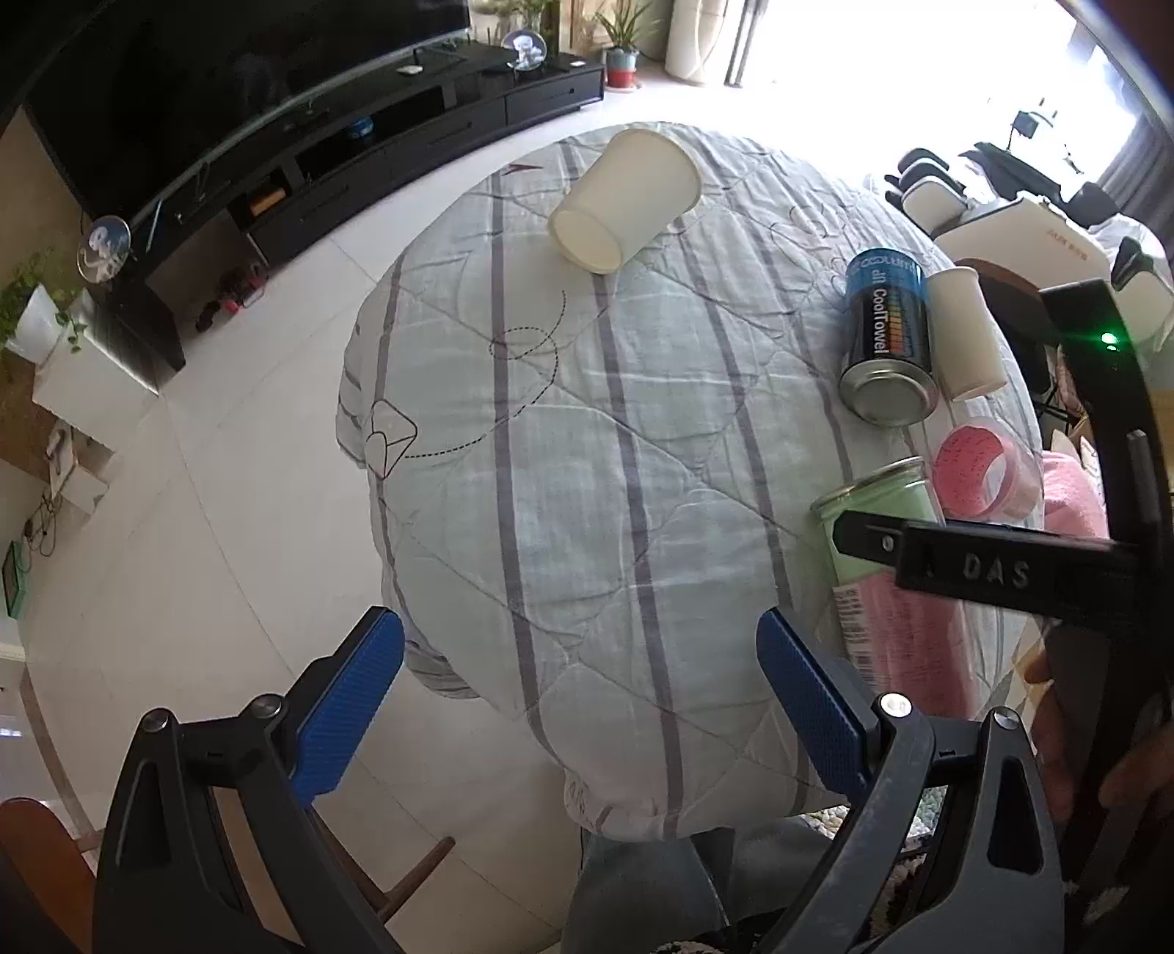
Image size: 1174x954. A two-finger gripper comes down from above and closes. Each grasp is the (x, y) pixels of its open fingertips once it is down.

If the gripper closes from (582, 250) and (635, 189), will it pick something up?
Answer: No

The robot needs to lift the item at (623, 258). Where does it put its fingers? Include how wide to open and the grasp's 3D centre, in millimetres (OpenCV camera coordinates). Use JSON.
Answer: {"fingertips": [[561, 188], [677, 232]], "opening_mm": 82, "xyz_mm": [25, -172, 244]}

